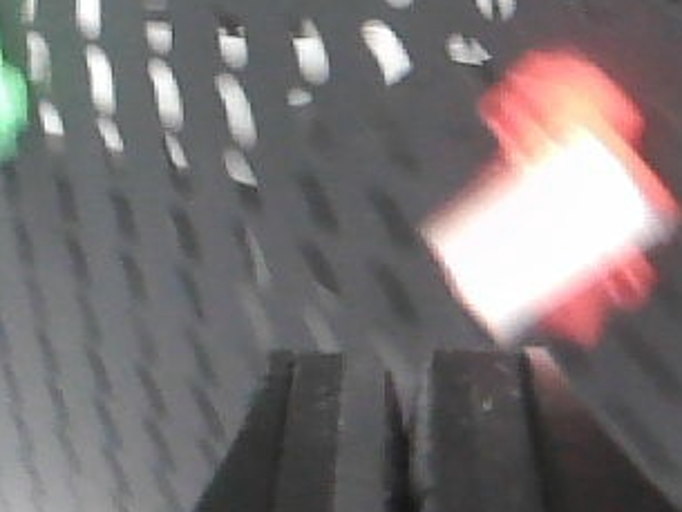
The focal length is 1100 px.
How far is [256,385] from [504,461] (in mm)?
155

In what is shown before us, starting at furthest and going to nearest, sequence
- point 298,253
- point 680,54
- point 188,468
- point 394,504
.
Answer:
point 188,468 > point 298,253 > point 680,54 > point 394,504

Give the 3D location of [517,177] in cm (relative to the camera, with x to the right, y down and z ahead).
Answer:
(2.9, -1.3, 18.2)

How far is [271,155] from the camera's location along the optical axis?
21.3cm

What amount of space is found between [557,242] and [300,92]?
0.058 meters

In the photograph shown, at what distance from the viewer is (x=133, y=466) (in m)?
0.287

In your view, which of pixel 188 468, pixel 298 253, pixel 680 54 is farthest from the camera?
pixel 188 468

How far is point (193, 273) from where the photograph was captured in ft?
0.788

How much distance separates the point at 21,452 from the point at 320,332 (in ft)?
0.397

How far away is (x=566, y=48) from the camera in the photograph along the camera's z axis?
172 millimetres

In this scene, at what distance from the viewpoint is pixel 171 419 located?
0.269 meters

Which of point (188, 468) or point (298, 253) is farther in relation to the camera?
point (188, 468)

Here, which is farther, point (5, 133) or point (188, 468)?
point (188, 468)

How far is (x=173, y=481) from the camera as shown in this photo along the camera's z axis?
28.0 cm

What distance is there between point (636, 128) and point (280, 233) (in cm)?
7.8

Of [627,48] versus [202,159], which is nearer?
[627,48]

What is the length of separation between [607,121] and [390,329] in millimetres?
68

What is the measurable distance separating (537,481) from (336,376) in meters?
0.023

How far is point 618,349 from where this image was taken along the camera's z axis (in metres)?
0.196

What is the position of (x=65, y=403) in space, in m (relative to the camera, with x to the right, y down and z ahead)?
(-0.069, 0.036, 0.289)

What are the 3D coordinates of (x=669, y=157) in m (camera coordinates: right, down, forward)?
(0.052, -0.016, 0.172)

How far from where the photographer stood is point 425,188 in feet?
0.653

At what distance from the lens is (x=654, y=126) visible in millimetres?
171
